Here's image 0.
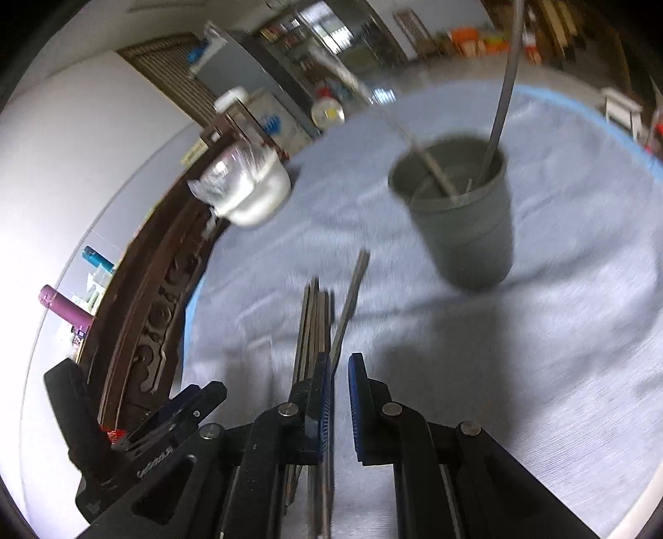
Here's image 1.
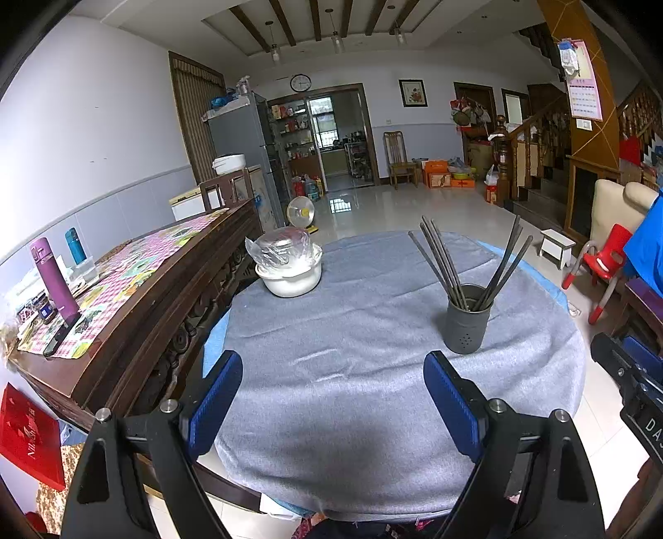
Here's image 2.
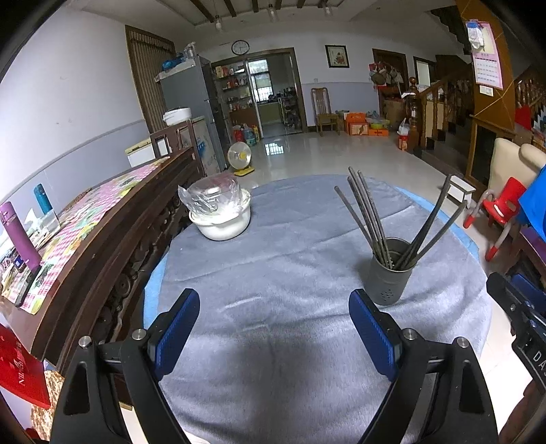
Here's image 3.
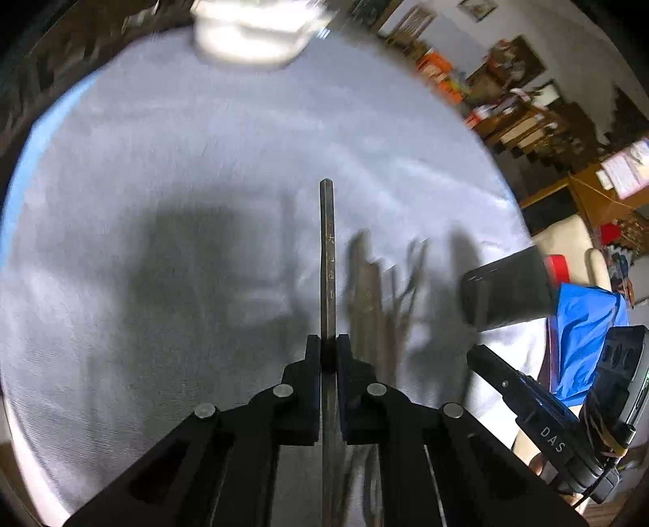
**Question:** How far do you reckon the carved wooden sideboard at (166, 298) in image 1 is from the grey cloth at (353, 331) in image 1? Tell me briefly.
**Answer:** roughly 387 mm

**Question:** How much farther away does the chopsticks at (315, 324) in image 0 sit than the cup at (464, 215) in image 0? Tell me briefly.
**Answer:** Just about 139 mm.

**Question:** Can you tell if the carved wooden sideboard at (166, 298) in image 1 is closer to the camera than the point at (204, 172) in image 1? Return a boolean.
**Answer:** True

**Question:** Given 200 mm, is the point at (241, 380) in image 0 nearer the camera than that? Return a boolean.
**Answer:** False

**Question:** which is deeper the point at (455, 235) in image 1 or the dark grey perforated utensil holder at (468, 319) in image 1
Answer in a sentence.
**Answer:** The point at (455, 235) in image 1 is further away.

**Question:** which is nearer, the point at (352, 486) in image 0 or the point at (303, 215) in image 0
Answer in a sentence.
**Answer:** That would be the point at (352, 486) in image 0.

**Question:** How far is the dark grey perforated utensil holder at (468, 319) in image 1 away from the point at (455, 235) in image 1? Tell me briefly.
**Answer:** Around 524 mm.

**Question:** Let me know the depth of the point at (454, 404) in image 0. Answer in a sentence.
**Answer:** It's roughly 151 mm from the lens.

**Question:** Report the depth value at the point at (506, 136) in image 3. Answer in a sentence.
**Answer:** I'd estimate 1996 mm.

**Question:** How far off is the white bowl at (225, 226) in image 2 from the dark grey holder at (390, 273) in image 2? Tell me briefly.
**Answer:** Estimated: 392 mm.

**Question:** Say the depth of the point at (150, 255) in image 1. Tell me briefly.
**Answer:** 591 mm from the camera.

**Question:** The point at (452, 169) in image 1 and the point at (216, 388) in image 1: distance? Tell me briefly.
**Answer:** Roughly 4505 mm in a straight line.

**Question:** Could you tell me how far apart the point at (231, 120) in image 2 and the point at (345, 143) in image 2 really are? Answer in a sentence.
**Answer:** They're about 2131 mm apart.

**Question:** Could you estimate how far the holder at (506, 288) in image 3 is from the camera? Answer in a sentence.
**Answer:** I'd say 198 mm.

